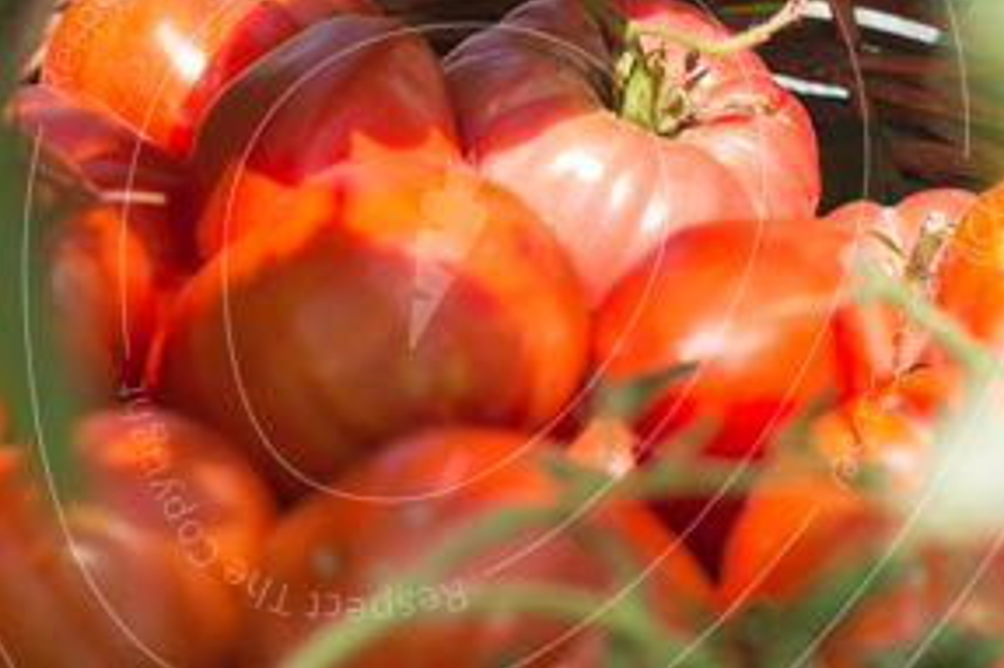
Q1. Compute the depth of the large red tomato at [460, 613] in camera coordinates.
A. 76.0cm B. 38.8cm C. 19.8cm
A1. A

